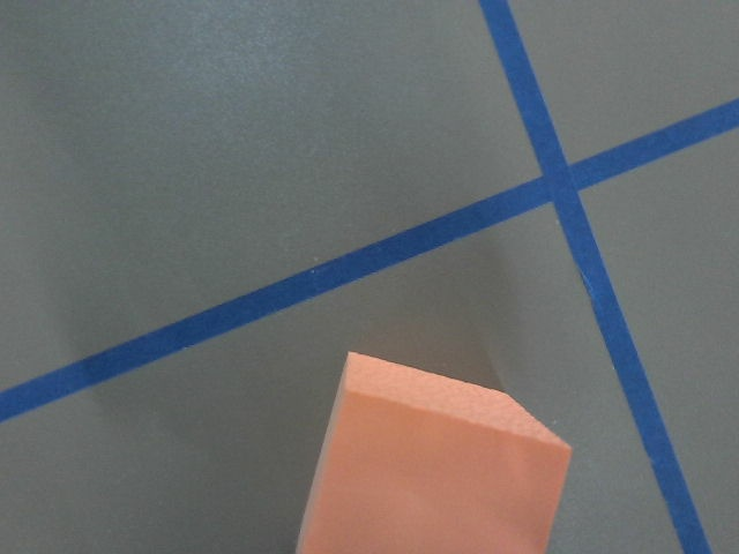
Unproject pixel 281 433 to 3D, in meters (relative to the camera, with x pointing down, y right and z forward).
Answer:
(0.059, -0.033, 0.197)

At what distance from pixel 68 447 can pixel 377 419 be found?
0.423ft

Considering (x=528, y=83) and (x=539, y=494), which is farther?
(x=528, y=83)

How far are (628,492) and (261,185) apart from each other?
18.2 cm

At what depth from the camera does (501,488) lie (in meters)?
0.130

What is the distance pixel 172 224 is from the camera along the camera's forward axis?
193mm

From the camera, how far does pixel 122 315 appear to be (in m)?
0.193

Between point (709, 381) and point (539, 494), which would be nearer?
point (539, 494)

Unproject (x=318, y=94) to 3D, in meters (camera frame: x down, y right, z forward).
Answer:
(-0.066, -0.019, 0.195)

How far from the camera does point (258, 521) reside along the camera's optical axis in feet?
0.647

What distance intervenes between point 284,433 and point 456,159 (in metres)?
0.120

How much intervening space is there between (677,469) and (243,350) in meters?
0.173

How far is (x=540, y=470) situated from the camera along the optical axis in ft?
0.430

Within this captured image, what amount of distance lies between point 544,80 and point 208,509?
20.3cm

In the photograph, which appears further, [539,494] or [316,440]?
[316,440]

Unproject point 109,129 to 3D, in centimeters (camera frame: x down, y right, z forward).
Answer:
(-5.2, -9.3, 19.1)

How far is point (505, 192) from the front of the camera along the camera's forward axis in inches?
7.86

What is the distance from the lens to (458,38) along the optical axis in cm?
19.7

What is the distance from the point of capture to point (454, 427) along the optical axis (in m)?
0.132

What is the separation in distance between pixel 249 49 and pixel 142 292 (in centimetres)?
9.7

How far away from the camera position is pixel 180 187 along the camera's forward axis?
0.632 feet
